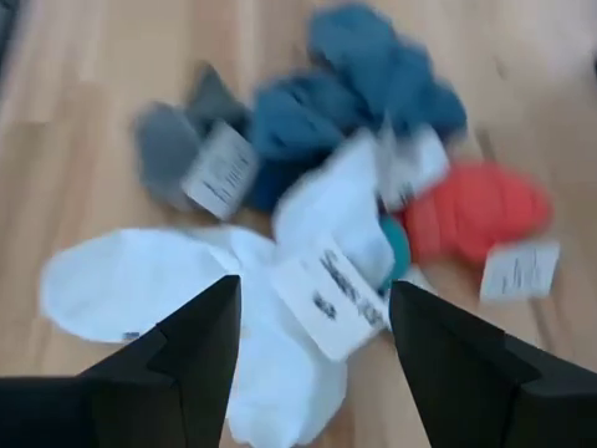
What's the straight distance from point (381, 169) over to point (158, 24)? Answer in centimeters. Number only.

25.1

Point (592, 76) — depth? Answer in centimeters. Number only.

34.4

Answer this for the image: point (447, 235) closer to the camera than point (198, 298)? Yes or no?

No.

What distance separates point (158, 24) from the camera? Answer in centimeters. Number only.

34.3

